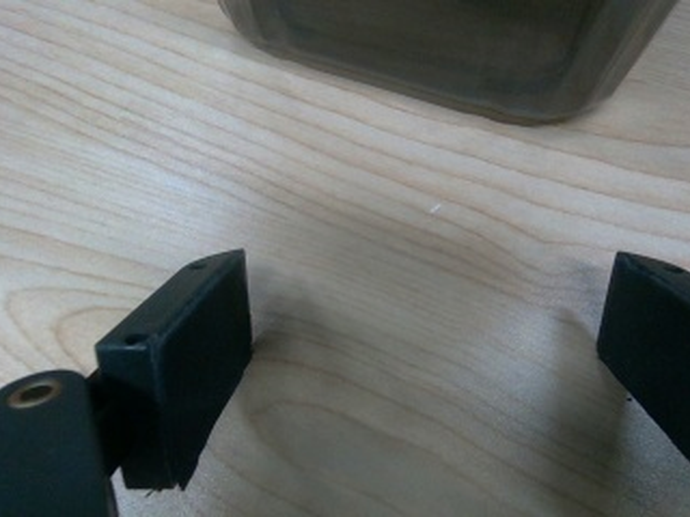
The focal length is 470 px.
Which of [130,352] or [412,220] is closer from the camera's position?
[130,352]

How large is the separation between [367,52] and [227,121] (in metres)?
0.045

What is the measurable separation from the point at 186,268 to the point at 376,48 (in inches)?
3.42

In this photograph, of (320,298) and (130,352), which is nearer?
(130,352)

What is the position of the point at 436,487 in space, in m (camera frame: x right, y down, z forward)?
(0.018, 0.044, 0.088)

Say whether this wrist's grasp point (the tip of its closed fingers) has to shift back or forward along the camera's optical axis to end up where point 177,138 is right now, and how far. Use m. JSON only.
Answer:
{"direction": "forward", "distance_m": 0.024}

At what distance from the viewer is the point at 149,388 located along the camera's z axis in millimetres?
63

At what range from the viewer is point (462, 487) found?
3.47 inches

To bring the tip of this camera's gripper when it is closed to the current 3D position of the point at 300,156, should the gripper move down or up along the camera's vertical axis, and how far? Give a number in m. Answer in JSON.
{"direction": "up", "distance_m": 0.035}

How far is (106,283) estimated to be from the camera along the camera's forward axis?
0.378ft

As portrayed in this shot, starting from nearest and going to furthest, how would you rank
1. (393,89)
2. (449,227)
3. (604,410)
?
1. (604,410)
2. (449,227)
3. (393,89)

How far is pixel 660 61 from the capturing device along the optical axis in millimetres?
138

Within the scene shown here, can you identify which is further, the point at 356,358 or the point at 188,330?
the point at 356,358

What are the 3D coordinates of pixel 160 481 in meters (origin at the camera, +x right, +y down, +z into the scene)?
(-0.026, 0.031, 0.067)

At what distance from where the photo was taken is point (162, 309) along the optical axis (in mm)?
71

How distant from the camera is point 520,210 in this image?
11.6 centimetres

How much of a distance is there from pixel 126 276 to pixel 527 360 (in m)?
0.095

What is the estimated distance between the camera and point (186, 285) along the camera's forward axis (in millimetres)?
78

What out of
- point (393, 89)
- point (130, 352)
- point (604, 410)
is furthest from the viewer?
point (393, 89)

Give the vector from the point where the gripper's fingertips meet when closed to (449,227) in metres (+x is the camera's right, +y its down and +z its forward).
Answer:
(0.009, -0.014, 0.004)

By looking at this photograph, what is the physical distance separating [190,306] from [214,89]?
95mm

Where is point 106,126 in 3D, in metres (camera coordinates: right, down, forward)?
(-0.069, -0.038, 0.140)

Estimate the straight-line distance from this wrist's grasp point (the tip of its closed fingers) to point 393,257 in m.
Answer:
0.009

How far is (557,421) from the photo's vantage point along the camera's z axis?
9.2 cm

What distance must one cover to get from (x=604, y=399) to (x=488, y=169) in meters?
0.063

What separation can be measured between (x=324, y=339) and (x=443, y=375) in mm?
27

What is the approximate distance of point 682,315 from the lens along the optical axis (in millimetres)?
66
